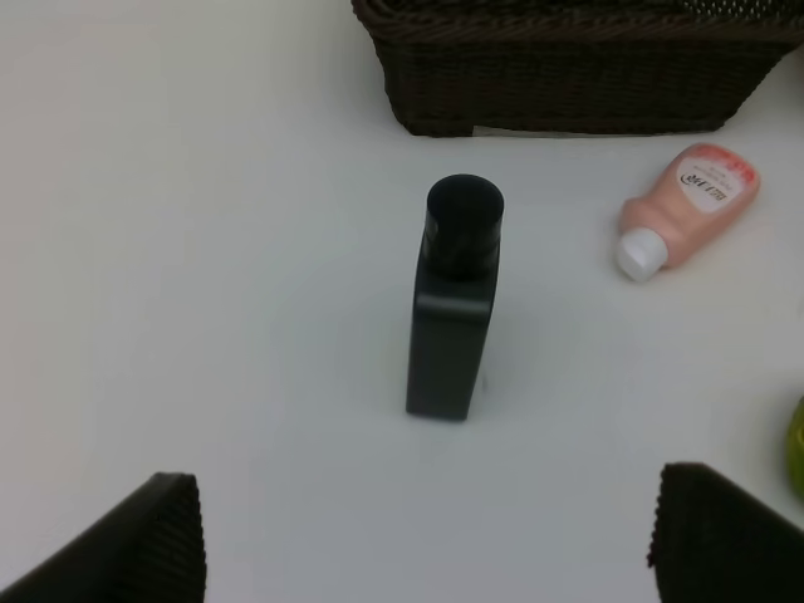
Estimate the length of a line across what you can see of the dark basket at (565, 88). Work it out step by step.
Actual size ~ 24.9 cm
Edge pixels: (382, 69), (771, 69)
Size in the image = 771 - 382 = 389 px
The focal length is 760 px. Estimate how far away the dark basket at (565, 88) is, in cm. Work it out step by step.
Distance from the camera = focal length * actual size / size in the image = 760 * 24.9 / 389 = 48.6 cm
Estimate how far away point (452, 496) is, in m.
0.38
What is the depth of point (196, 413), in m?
0.40
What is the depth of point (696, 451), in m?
0.40
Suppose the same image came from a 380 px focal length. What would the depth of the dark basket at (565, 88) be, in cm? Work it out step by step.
Distance from the camera = focal length * actual size / size in the image = 380 * 24.9 / 389 = 24.3 cm
